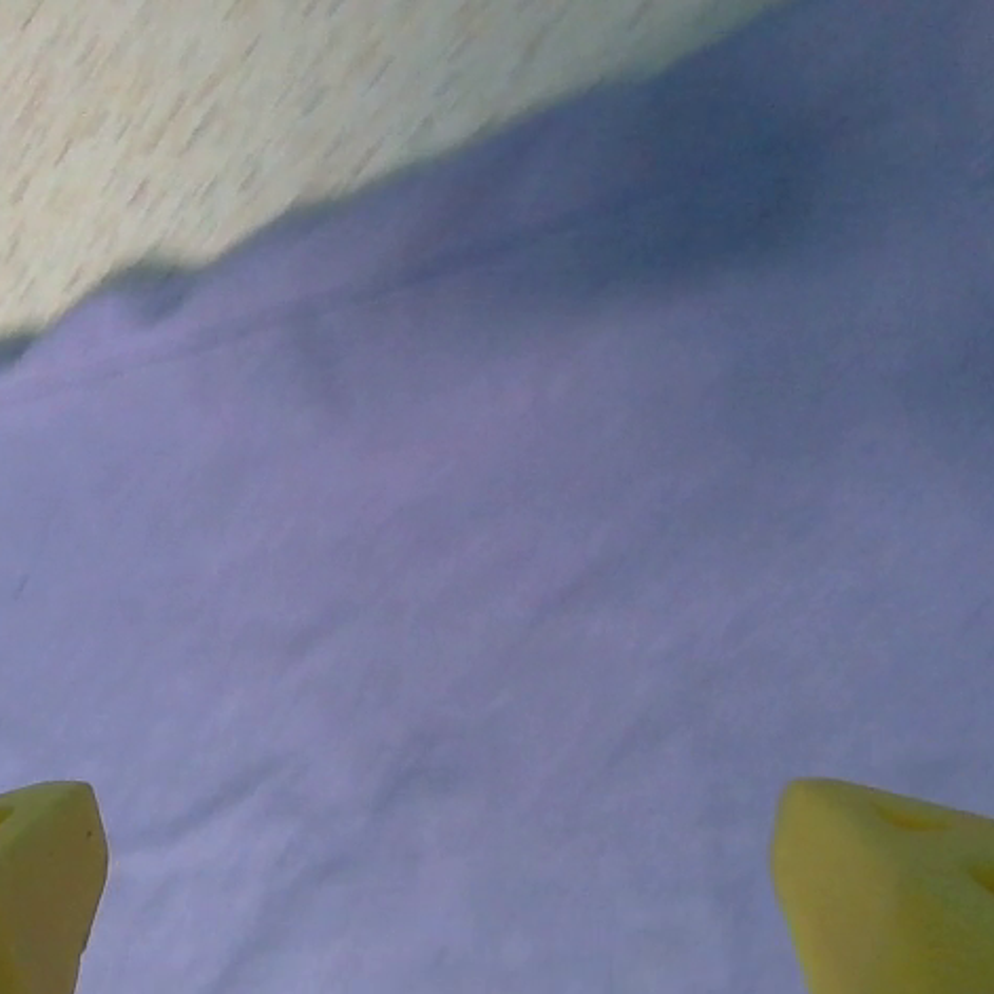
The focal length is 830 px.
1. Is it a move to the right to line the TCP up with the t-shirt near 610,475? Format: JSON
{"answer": true}
